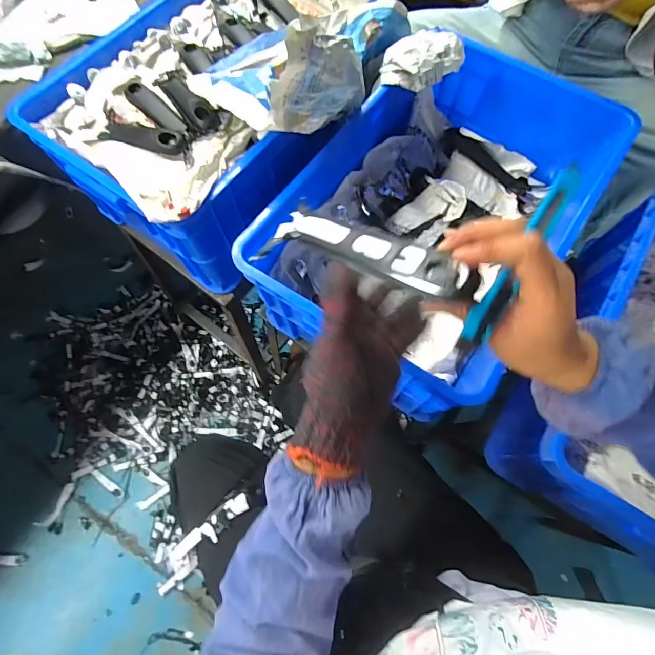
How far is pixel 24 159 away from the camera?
592mm

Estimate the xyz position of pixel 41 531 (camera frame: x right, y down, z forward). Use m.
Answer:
(-0.769, 0.550, 0.991)

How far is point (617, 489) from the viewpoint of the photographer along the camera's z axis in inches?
16.92

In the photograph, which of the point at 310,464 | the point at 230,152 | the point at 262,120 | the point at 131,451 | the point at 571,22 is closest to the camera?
the point at 310,464

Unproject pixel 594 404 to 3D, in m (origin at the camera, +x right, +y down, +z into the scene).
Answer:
(0.197, 0.057, 0.272)

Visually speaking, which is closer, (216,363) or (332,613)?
(332,613)

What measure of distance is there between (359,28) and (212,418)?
3.186ft

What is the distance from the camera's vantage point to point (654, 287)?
0.554 meters

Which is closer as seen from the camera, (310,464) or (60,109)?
(310,464)

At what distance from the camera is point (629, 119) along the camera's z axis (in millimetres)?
527

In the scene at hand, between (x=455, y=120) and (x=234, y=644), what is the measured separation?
2.611 ft

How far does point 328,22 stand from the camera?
552 millimetres

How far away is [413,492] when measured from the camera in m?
0.482

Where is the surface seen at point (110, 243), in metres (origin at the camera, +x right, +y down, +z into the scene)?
(-0.848, -0.328, 1.442)

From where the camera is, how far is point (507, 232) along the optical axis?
23.7cm

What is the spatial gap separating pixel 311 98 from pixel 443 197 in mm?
313

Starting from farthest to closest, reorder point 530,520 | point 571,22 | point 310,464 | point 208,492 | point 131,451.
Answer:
point 131,451 → point 530,520 → point 571,22 → point 208,492 → point 310,464

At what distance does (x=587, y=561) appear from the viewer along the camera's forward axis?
2.752 ft

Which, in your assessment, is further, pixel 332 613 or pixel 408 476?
pixel 408 476

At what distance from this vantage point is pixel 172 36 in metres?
0.601

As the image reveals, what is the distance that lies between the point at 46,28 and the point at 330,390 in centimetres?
77.8

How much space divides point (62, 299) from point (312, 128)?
49.83 inches

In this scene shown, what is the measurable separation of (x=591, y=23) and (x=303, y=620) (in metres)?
1.030
